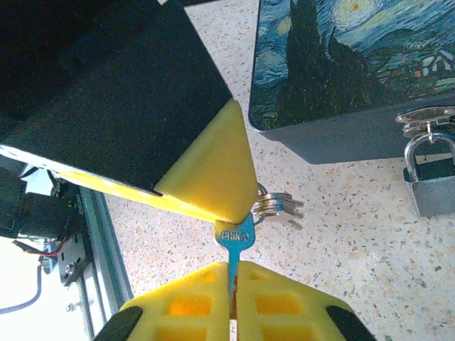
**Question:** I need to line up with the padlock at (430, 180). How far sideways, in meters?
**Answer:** Right: 0.101 meters

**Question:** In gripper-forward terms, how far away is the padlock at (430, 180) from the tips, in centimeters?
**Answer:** 5.6 centimeters

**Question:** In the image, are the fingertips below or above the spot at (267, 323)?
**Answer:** Above

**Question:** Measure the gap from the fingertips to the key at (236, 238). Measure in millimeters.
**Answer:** 13 millimeters

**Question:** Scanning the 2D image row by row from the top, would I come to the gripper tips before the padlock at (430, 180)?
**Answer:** No

